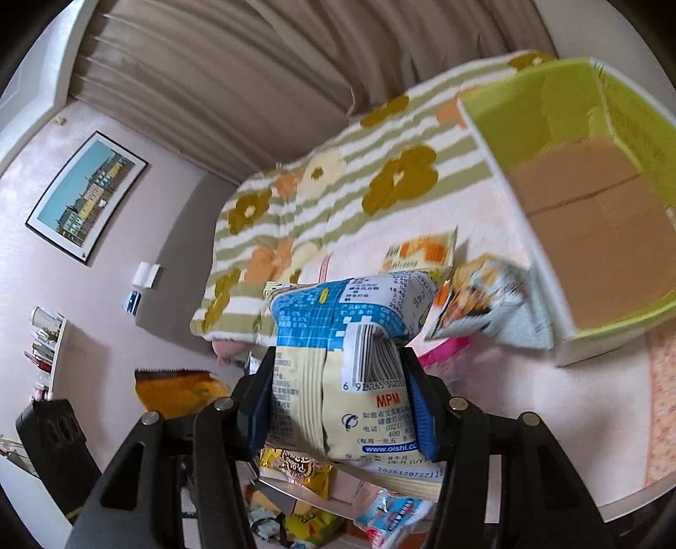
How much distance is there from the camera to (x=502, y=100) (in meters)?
0.220

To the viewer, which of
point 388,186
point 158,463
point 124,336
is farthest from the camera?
point 124,336

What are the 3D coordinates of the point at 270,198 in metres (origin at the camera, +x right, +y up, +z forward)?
(-0.358, 0.465, 1.279)

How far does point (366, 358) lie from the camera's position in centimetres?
8.0

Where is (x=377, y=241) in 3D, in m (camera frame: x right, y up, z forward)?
(0.066, 0.077, 0.432)

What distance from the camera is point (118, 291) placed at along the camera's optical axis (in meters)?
0.977

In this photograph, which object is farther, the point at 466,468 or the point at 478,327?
the point at 478,327

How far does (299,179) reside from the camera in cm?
124.9

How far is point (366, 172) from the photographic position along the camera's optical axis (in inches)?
35.17

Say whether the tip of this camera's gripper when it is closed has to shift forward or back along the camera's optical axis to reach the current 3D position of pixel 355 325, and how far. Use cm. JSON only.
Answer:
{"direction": "back", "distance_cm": 4.4}

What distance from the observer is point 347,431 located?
0.076 metres

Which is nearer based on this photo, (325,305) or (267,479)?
(325,305)

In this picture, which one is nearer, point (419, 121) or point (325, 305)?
point (325, 305)

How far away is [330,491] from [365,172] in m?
0.956

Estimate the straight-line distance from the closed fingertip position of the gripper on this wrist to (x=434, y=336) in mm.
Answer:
124

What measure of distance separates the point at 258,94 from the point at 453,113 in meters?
1.073

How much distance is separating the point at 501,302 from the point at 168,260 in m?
1.462

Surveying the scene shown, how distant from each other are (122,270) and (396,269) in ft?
4.599

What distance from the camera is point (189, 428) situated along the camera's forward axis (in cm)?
6.4

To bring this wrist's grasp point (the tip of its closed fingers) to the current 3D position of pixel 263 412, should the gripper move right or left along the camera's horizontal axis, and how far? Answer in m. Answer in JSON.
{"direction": "left", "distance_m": 0.026}

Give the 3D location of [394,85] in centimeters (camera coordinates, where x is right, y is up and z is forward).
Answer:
(29.0, 104.9, 102.4)

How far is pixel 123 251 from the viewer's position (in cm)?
103.1

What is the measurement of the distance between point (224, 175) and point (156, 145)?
583 mm

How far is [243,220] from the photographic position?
1.289 m

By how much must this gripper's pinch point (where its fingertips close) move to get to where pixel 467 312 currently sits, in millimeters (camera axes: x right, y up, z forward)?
(110, 15, 75)

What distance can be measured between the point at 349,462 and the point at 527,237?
0.173 m

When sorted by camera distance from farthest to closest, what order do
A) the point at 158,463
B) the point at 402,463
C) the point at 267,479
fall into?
the point at 267,479 → the point at 402,463 → the point at 158,463
